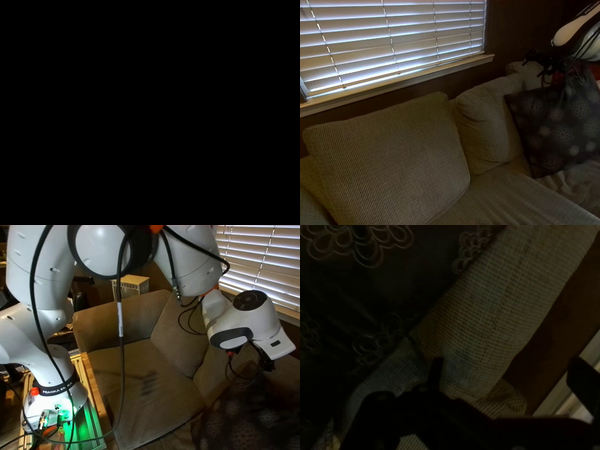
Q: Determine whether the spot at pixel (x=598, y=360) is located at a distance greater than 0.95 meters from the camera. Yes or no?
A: No
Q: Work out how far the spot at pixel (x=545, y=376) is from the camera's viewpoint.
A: 0.652 meters
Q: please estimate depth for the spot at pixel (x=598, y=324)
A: 0.607 meters
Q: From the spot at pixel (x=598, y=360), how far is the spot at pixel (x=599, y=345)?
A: 0.042 meters
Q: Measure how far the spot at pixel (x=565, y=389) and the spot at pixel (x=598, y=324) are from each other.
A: 0.201 meters
